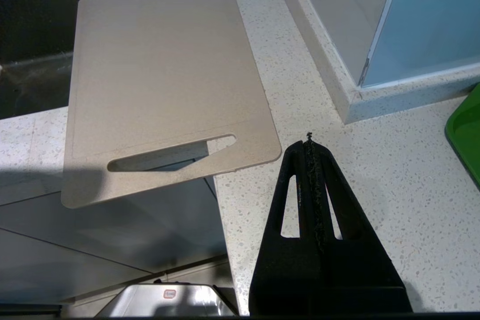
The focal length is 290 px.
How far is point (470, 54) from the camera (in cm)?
32.5
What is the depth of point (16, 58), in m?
0.70
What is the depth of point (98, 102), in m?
0.38
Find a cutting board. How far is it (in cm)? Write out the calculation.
Position in the image: (166, 94)
Opposite edges: (69, 106), (254, 62)
Span in pixels = √((254 − 69)² + (106 − 62)²) = 190 px
Physical span ≈ 24.9 cm
Distance from the camera = focal length × physical span / span in pixels = 290 × 24.9 / 190 = 38.0 cm
